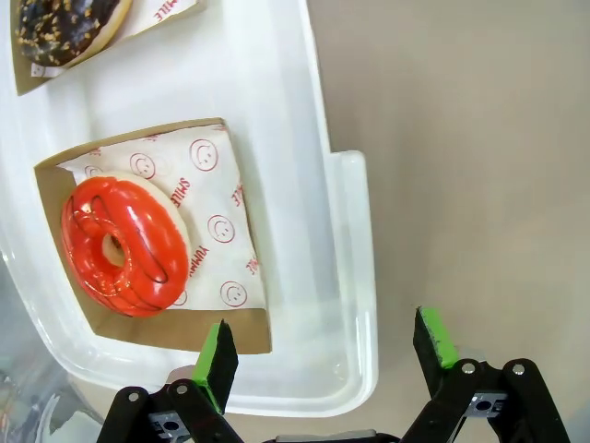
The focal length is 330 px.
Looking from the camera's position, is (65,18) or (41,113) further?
(41,113)

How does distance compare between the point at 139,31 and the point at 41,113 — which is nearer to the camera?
the point at 139,31

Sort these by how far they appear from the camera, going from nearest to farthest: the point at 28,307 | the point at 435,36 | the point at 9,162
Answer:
1. the point at 435,36
2. the point at 9,162
3. the point at 28,307

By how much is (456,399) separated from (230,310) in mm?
160

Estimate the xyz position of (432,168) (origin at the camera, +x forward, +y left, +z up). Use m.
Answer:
(0.167, -0.074, 0.031)

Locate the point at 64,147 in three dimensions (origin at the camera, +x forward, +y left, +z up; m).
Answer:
(0.193, 0.163, 0.056)

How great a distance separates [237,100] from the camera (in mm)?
165

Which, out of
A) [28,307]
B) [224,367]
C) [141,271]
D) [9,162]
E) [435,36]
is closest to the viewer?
[224,367]

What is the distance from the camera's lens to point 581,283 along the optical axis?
174 millimetres

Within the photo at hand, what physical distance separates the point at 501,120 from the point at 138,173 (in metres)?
0.212

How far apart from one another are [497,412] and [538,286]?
13.9 centimetres

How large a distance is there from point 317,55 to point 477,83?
0.086m

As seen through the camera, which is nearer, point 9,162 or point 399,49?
point 399,49

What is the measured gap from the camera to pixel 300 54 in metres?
0.148

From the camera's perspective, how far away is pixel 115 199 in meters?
0.162

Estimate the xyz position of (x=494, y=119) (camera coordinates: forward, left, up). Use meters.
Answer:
(0.151, -0.108, 0.057)

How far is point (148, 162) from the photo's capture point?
0.185 meters

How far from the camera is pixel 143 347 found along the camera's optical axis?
0.807ft

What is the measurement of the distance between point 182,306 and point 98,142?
0.402ft

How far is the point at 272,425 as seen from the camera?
0.263 meters

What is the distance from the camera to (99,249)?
17.9cm

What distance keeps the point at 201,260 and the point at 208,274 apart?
0.010 metres

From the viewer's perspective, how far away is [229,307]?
212 mm
